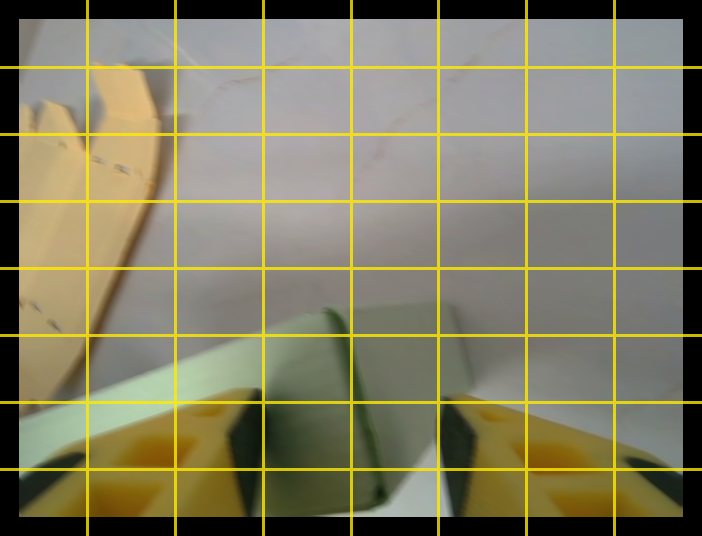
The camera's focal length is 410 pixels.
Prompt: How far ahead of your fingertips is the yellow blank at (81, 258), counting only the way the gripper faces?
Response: 0.240 meters

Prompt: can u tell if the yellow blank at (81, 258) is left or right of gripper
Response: left

